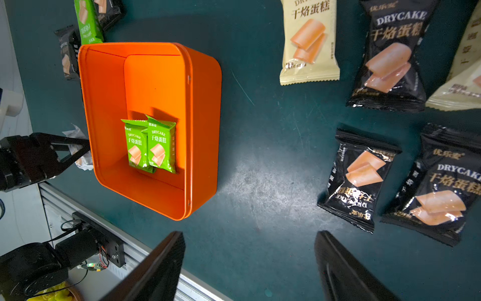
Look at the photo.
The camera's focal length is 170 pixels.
In a depth map from this camera where larger values mean farther, would the black cookie packet at (364, 157) have a smaller value than the white packet at (86, 163)?
Answer:
yes
Suppose you skip the black cookie packet at (364, 157) except when it is farther from the camera than the white packet at (86, 163). Do you skip the black cookie packet at (364, 157)?
Answer:
yes
After the black cookie packet at (364, 157) and the white packet at (86, 163) trade places, the white packet at (86, 163) ends up on which side of where it started in the image, left or right?
Answer:
right
Horizontally in the camera view, the space between the black cookie packet at (364, 157) and the white packet at (86, 163) lies on which side of the white packet at (86, 163), left or right?
Answer:
right
